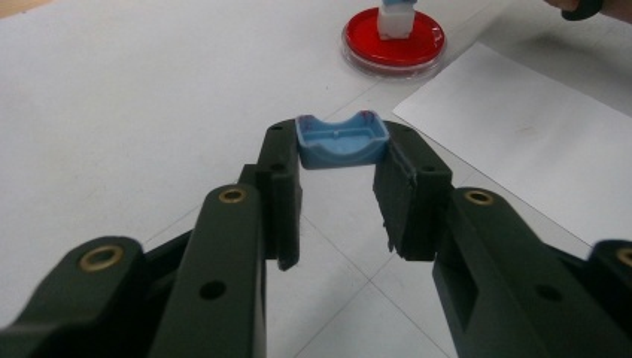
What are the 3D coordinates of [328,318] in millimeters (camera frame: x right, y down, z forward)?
(6, 64, 148)

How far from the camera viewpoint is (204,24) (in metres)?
0.29

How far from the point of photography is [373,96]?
231 mm

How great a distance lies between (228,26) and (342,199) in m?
0.20

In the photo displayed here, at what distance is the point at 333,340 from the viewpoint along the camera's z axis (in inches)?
5.61

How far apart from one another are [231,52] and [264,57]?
1.10 inches

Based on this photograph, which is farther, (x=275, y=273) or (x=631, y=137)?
(x=631, y=137)

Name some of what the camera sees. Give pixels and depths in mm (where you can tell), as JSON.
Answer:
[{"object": "stamp", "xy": [397, 18], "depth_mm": 233}, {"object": "blue cap", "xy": [342, 140]}]

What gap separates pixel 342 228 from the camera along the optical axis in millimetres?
173

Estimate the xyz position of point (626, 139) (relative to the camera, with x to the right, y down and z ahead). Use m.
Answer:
(0.197, -0.025, 0.204)

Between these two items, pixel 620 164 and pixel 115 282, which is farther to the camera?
pixel 620 164

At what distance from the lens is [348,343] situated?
0.465ft

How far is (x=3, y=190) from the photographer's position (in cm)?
18.9

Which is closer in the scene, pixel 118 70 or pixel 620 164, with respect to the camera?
pixel 620 164

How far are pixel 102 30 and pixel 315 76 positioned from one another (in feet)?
0.65

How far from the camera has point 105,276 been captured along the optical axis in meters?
0.05

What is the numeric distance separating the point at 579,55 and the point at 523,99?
0.260ft

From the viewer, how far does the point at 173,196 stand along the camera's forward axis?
0.19 meters
